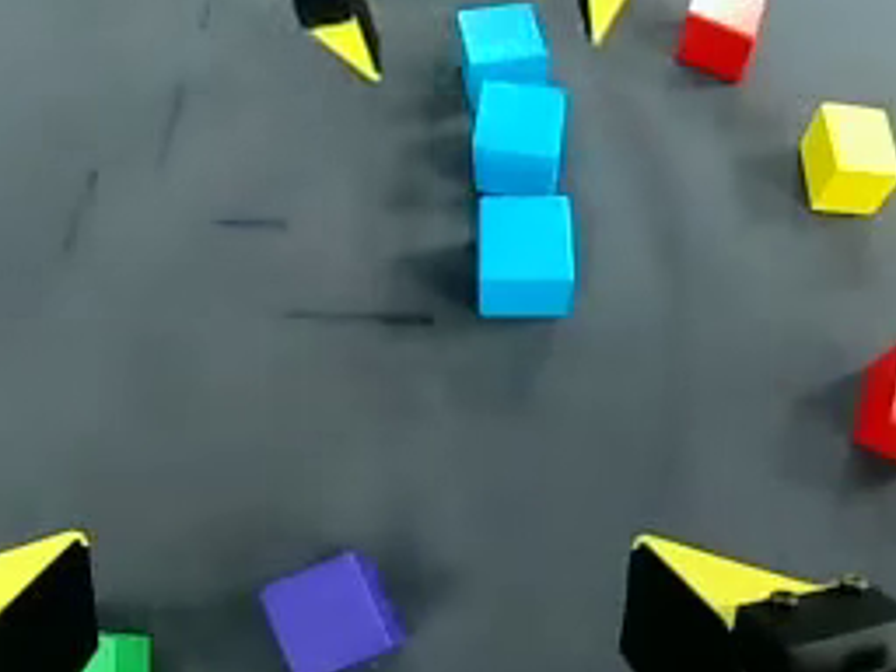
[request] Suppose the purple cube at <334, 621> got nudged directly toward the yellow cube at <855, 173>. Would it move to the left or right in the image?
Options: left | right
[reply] right
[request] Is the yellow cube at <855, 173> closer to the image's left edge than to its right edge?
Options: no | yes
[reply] no
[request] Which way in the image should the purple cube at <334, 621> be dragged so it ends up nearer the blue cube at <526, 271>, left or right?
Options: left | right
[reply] right
